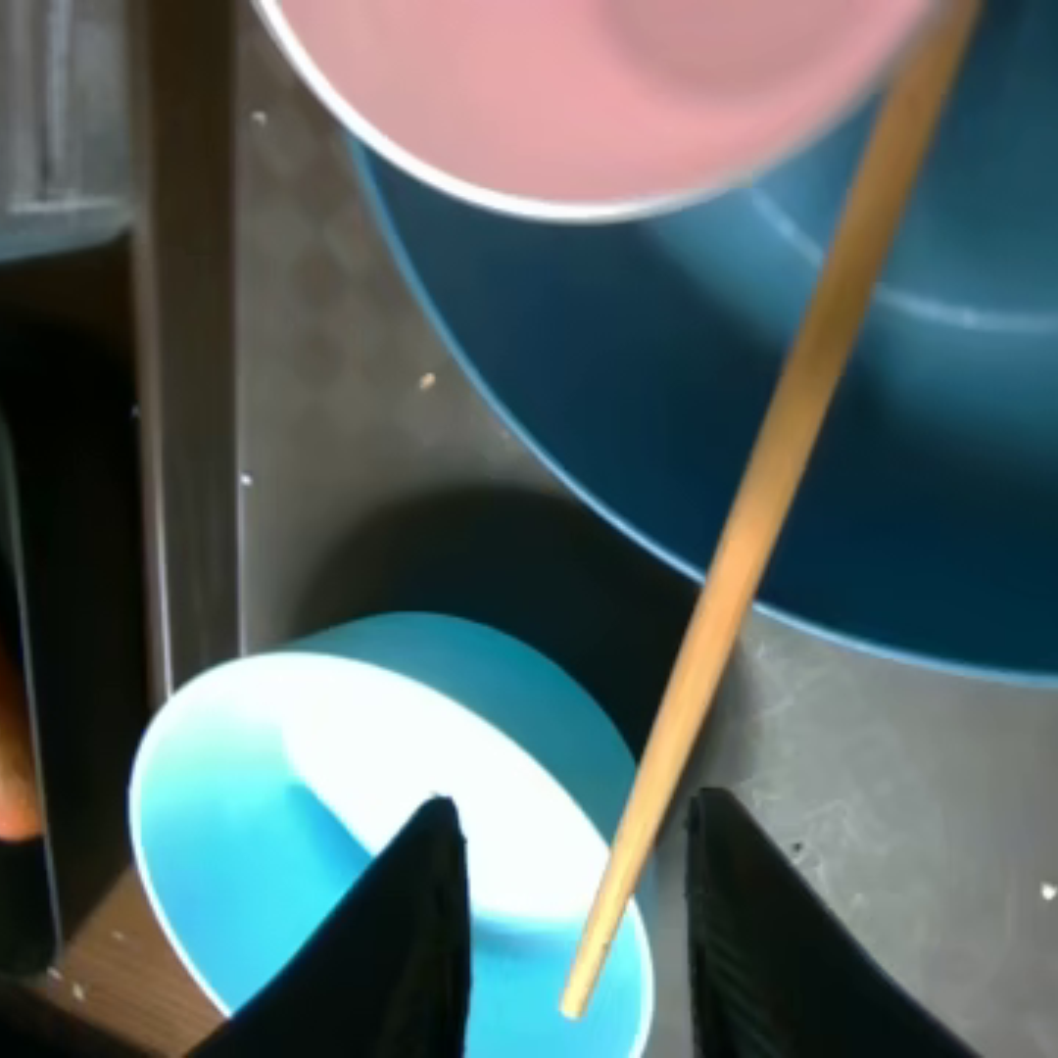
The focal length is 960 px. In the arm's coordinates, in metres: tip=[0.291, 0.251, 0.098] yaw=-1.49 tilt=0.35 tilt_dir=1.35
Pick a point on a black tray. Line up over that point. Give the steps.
Black tray: pixel (19, 412)
Spot straight below the gripper: (663, 669)
Error right in the image ≈ -0.145 m
Error up in the image ≈ 0.022 m
Image right, in the arm's axes = (cos(yaw), sin(yaw)) = (cos(-1.49), sin(-1.49)) = (0.081, -0.997)
Image up, in the arm's axes = (-sin(yaw), cos(yaw)) = (0.997, 0.081)
Move = error right · image right + error up · image up = -0.145 · (0.081, -0.997) + 0.022 · (0.997, 0.081) = (0.010, 0.146) m
New position = tip + move = (0.291, 0.251) + (0.010, 0.146) = (0.301, 0.397) m
Distance to move = √(0.010² + 0.146²) = 0.146 m
Lined up to begin with (within 0.02 m)? 0.146 ≥ 0.02, so no
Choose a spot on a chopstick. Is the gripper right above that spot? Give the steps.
Chopstick: pixel (880, 210)
Spot straight below the gripper: (663, 669)
Error right in the image ≈ 0.022 m
Error up in the image ≈ 0.062 m
Image right, in the arm's axes = (cos(yaw), sin(yaw)) = (cos(-1.49), sin(-1.49)) = (0.081, -0.997)
Image up, in the arm's axes = (-sin(yaw), cos(yaw)) = (0.997, 0.081)
Move = error right · image right + error up · image up = 0.022 · (0.081, -0.997) + 0.062 · (0.997, 0.081) = (0.064, -0.017) m
New position = tip + move = (0.291, 0.251) + (0.064, -0.017) = (0.355, 0.234) m
Distance to move = √(0.064² + (-0.017)²) = 0.066 m
Lined up (within 0.02 m)? 0.066 ≥ 0.02, so no
